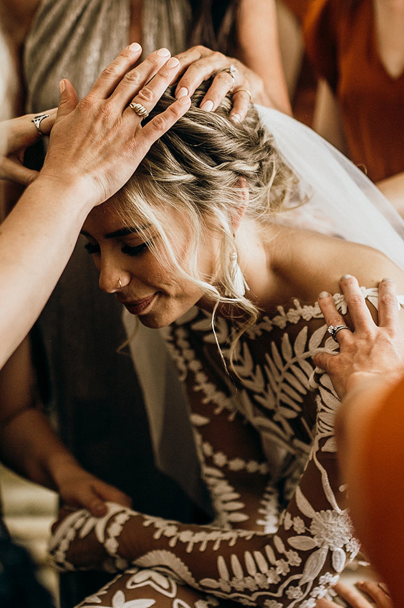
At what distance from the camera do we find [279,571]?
0.89 metres

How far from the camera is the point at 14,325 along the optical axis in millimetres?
659

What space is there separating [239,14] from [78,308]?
597 mm

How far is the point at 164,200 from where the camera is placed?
86 cm

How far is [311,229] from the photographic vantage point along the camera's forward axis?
99 centimetres

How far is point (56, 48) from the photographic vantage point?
4.01ft

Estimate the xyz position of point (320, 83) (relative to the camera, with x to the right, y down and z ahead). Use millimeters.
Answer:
(264, -492, 1619)

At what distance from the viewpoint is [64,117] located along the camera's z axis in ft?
2.61

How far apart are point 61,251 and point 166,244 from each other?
0.21 meters

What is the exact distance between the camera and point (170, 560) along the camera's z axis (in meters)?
0.97

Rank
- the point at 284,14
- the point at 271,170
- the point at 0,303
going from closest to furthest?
the point at 0,303 < the point at 271,170 < the point at 284,14

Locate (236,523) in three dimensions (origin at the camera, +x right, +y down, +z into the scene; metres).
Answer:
(0.05, 0.33, 1.08)

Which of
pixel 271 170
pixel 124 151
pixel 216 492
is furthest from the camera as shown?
pixel 216 492

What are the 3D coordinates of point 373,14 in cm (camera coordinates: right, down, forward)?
(35, -59, 147)

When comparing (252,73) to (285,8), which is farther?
(285,8)

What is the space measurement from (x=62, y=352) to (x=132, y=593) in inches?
13.6

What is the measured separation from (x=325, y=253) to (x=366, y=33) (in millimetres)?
755

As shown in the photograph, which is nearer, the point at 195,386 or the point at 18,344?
the point at 18,344

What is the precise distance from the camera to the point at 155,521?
1.02 meters

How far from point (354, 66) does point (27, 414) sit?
3.09 ft

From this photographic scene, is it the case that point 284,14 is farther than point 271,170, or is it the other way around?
point 284,14

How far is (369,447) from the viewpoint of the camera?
51cm

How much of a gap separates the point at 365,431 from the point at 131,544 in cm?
57
